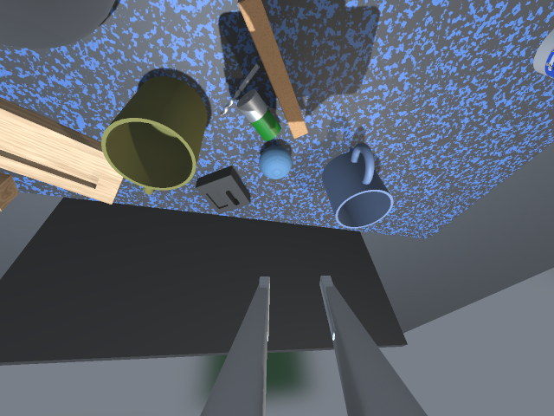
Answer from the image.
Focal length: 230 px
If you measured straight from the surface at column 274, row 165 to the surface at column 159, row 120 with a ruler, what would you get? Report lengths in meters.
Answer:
Approx. 0.134 m
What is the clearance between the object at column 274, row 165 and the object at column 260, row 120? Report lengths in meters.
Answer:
Approx. 0.012 m
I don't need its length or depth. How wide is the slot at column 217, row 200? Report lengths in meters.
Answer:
Approx. 0.016 m
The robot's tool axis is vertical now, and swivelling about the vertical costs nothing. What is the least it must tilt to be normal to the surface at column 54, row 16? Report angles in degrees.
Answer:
Approx. 19 deg
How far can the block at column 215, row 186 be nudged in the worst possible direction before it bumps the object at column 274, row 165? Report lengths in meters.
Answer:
Approx. 0.041 m
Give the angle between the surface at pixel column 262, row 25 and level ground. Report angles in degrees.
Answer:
Approx. 0 deg
